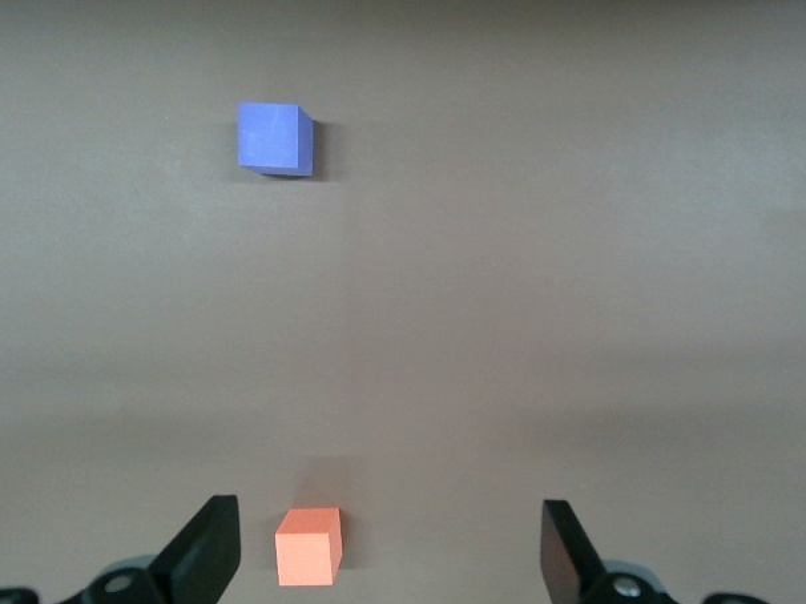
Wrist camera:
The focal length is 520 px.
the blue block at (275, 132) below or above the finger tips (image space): above
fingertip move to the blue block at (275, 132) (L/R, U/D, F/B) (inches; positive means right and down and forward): (-5.3, -8.0, 14.3)
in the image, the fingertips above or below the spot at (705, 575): above
